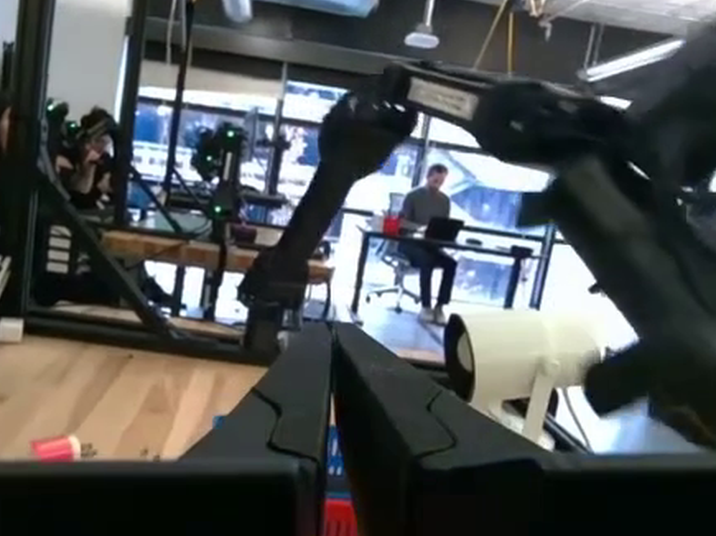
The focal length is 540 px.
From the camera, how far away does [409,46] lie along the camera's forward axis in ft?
13.737

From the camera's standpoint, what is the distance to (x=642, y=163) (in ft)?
1.055

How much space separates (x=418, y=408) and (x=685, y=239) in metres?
0.296

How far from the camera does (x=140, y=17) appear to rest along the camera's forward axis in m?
1.808

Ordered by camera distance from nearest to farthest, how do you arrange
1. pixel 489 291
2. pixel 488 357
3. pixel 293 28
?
1. pixel 488 357
2. pixel 293 28
3. pixel 489 291

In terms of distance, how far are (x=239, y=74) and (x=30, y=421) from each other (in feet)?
12.976

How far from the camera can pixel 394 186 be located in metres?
4.334

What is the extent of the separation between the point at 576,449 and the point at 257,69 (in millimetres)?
3957

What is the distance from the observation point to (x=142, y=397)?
0.590 metres

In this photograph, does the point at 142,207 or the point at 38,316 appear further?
the point at 142,207

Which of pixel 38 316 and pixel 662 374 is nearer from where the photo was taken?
pixel 662 374

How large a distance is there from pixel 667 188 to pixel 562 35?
4545 millimetres

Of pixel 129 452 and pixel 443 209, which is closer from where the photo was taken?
pixel 129 452

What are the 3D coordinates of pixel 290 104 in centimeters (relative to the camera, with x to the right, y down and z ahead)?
(-53.0, -127.6, 411.3)

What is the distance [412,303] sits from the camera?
4.420 meters

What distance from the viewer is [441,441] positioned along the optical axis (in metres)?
0.064

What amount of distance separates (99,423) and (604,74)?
4673 millimetres

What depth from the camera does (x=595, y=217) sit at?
0.334 metres

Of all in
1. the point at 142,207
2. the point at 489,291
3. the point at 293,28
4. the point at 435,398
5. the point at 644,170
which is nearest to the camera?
the point at 435,398

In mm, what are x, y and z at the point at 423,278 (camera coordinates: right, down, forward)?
(510, 82, 4398)

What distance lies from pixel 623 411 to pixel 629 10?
15.304ft

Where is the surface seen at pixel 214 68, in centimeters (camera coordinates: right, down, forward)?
(-110.7, -154.8, 400.1)

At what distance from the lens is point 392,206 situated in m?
4.311
